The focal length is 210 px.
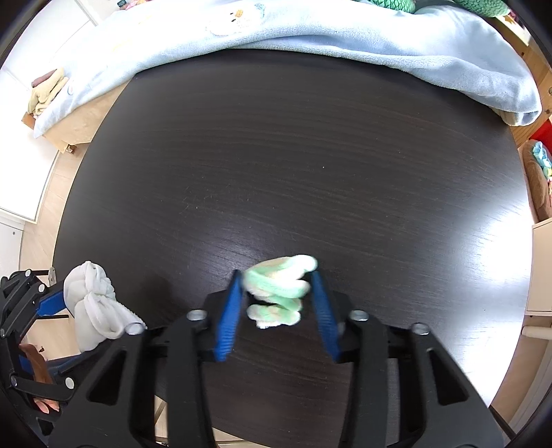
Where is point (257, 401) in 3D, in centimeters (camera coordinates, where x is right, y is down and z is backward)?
(-1.2, 12.5, -11.0)

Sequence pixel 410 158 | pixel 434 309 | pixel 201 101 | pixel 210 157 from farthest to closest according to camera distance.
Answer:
pixel 201 101
pixel 210 157
pixel 410 158
pixel 434 309

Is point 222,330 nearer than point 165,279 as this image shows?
Yes

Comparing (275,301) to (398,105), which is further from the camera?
(398,105)

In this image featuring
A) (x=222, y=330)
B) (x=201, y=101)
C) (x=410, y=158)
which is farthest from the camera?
(x=201, y=101)

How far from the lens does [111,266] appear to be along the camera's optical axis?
0.155 meters

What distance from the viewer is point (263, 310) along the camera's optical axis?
0.370 ft

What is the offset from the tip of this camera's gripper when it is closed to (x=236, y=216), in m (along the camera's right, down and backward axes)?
(-0.028, -0.041, -0.015)

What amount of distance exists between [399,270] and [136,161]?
0.820 ft

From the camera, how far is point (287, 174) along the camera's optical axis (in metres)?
0.146

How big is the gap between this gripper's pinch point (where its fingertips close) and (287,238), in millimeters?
28

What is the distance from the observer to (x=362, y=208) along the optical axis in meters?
0.132

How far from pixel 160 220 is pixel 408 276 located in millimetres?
188

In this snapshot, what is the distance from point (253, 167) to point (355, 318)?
121mm

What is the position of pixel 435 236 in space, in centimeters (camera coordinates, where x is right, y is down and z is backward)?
(11.1, 0.9, -11.8)

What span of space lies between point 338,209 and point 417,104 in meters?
0.139

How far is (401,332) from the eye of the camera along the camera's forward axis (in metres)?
0.069

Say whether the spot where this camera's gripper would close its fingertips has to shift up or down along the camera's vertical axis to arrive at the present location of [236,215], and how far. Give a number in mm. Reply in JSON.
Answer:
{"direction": "up", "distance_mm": 42}

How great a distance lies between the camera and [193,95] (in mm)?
188

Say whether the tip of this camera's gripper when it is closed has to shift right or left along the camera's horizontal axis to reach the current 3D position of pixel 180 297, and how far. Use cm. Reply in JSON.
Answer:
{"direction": "left", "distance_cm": 7.1}

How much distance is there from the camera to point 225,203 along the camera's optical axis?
0.487 feet

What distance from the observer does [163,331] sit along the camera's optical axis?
0.073 meters

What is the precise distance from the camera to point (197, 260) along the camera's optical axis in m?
0.142

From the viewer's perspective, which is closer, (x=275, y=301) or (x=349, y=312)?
(x=349, y=312)

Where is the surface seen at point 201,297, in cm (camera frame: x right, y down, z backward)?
(-5.2, 5.2, -13.5)

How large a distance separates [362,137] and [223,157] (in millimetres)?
110

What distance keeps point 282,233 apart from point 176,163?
113mm
